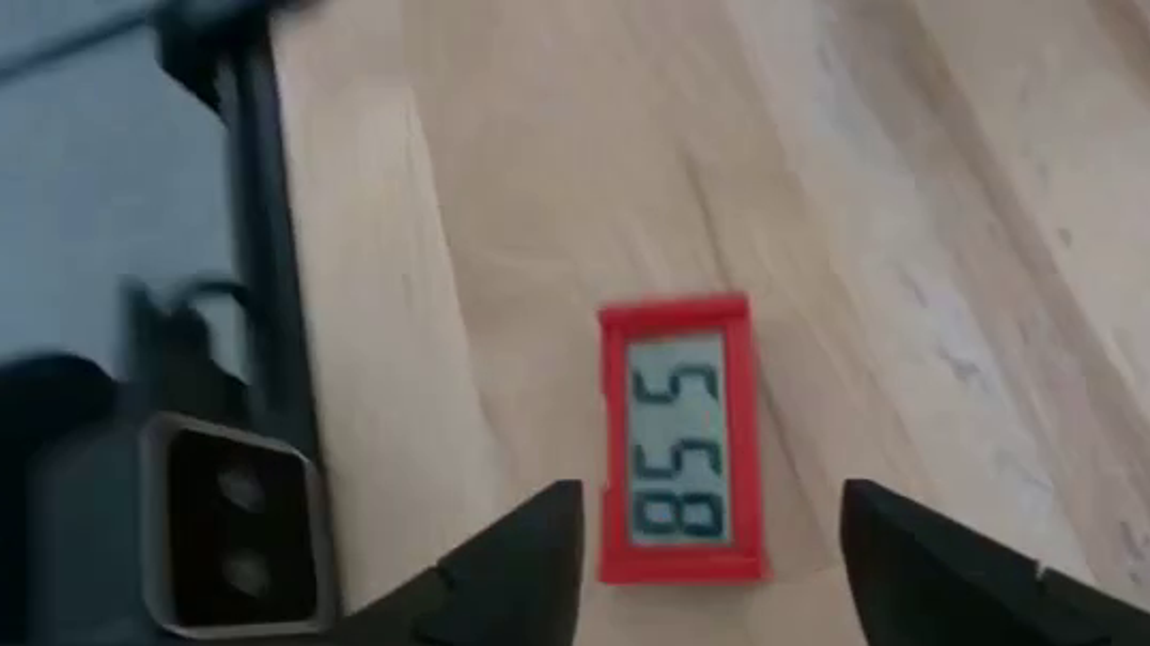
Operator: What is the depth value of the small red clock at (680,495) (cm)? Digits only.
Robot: 13.8
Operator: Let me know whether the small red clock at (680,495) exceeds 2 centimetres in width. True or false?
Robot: true
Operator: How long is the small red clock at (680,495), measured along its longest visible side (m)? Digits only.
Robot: 0.058
